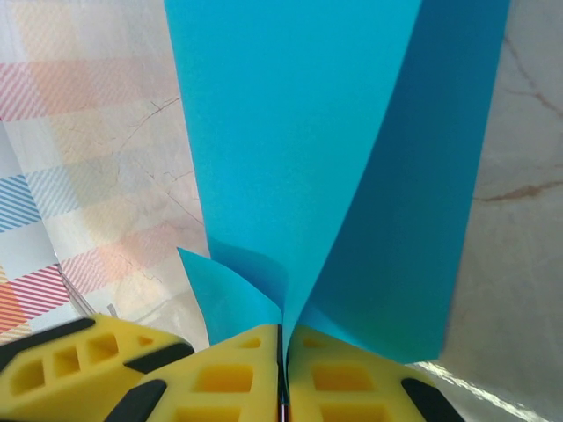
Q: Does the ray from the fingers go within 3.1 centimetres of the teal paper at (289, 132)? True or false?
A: False
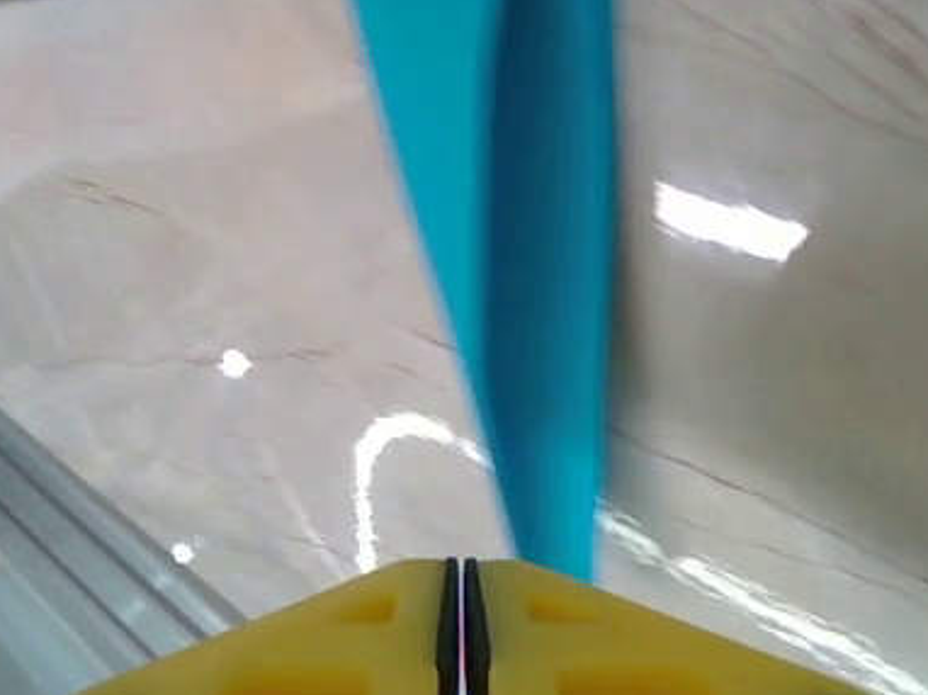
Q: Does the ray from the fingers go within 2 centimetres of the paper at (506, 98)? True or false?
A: False
